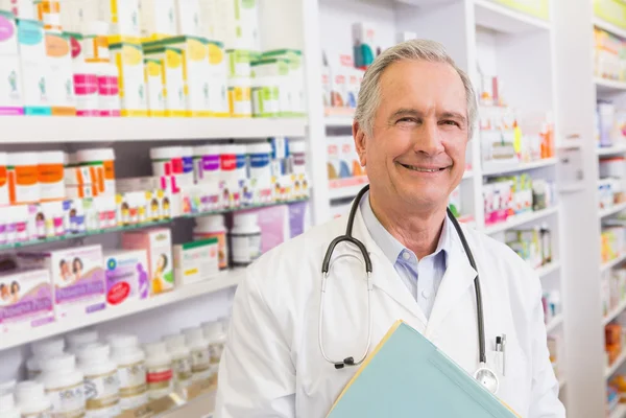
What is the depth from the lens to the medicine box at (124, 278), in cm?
222.1
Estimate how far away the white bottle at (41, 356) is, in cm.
214.5
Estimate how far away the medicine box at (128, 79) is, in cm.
219.3
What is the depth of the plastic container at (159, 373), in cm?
233.4
